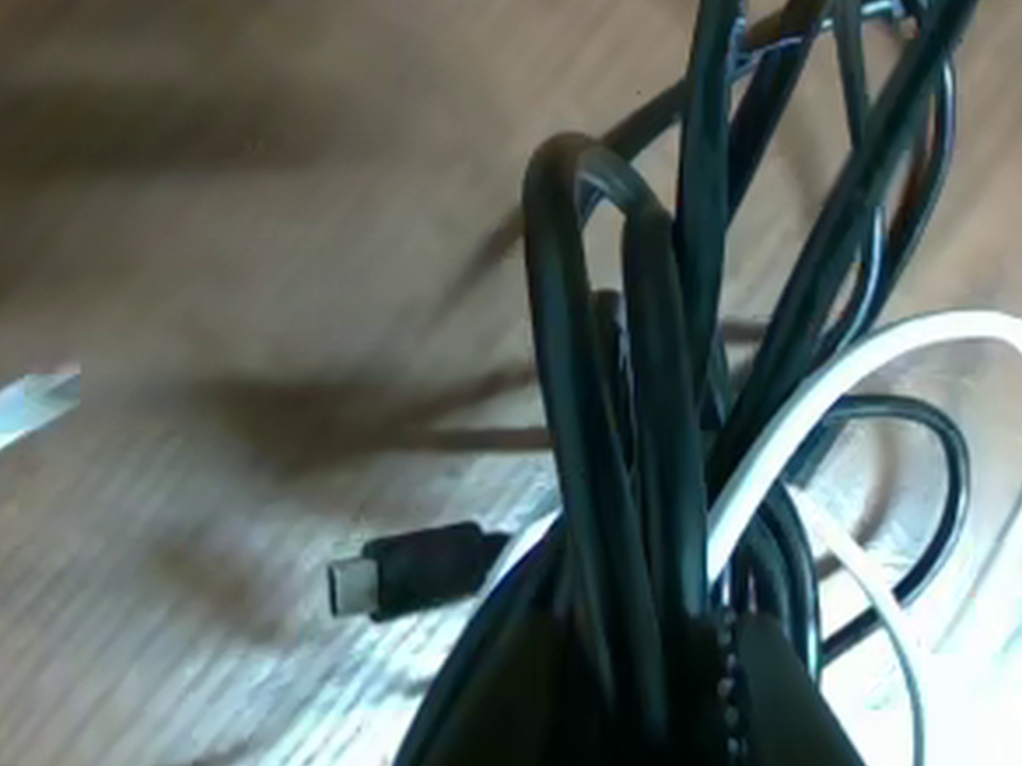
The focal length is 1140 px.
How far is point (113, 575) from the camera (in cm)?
19.8
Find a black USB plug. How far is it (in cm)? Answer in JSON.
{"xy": [418, 571], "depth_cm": 21.5}
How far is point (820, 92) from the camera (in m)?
0.247
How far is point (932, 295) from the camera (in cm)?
25.5
